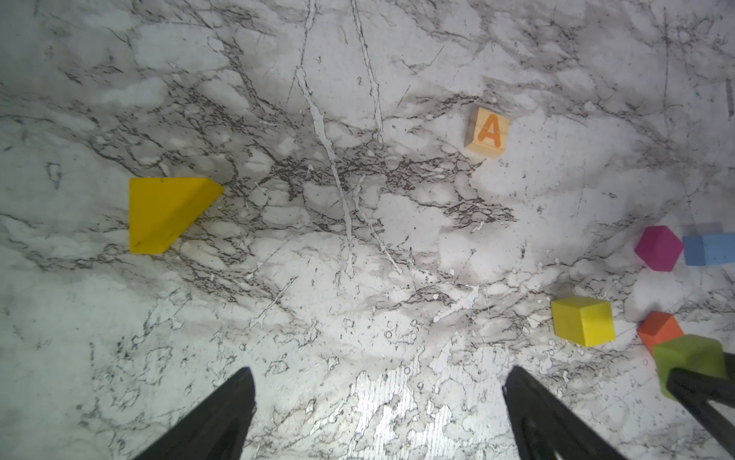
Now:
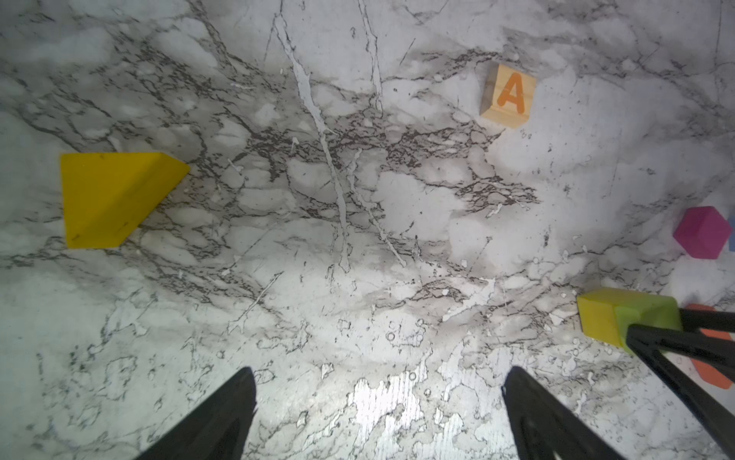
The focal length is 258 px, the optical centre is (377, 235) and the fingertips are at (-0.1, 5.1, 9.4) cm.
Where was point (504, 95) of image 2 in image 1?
[483, 132]
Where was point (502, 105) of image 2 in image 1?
[481, 140]
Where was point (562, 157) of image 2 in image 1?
[535, 183]
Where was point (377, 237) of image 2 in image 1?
[377, 248]
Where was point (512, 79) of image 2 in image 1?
[490, 119]
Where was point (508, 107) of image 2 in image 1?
[487, 141]
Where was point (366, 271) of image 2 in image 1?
[368, 277]
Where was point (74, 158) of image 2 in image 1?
[140, 182]
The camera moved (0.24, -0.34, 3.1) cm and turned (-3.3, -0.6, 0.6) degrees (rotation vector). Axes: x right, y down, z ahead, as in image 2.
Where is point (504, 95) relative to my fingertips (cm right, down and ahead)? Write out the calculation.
In image 1: (483, 132)
Lens distortion: small, but non-square pixels can throw off triangulation
Estimated depth ≈ 17.6 cm
Right of the camera ≈ 8.7 cm
Down from the camera ≈ -9.0 cm
Offset = (right, down, depth) - fingertips = (8.7, -9.0, 17.6) - (-0.1, 5.1, 9.4) = (8.8, -14.1, 8.2) cm
If I closed now, would that point be between the fingertips? no
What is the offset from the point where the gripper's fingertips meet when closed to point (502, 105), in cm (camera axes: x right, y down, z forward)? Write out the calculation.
In image 1: (481, 140)
Lens distortion: small
Without the rotation = (481, 140) rotated by (3.3, 0.6, -0.6) degrees = (486, 121)
Disparity in x = 486 - 502 = -16 px
Pixels from centre = 486 - 377 = 109 px
Depth = (focal length × move right - pixels from centre × move ahead) / disparity = (258 × 0.24 - 109 × 3.1) / (-16) = (61.92 - 337.9) / (-16) = -275.98 / (-16) = 17.2 cm
Right of the camera ≈ 8.3 cm
Down from the camera ≈ -8.1 cm
Offset = (right, down, depth) - fingertips = (8.3, -8.1, 17.2) - (-0.1, 5.1, 9.4) = (8.4, -13.2, 7.8) cm
If I closed now, would that point be between the fingertips? no
